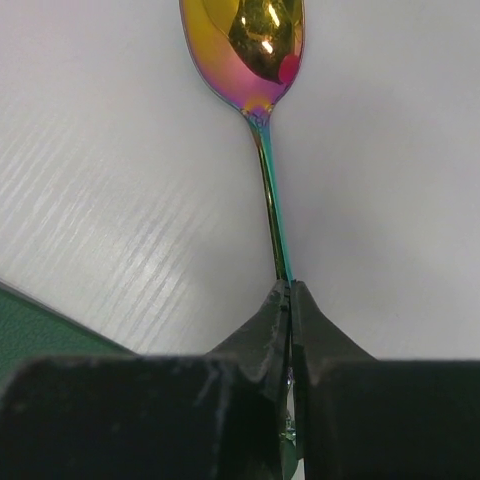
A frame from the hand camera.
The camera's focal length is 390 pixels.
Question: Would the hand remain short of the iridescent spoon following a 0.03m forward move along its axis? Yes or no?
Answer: yes

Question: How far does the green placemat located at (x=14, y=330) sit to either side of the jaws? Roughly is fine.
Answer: left: 0.10m

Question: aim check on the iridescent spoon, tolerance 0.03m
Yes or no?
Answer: no

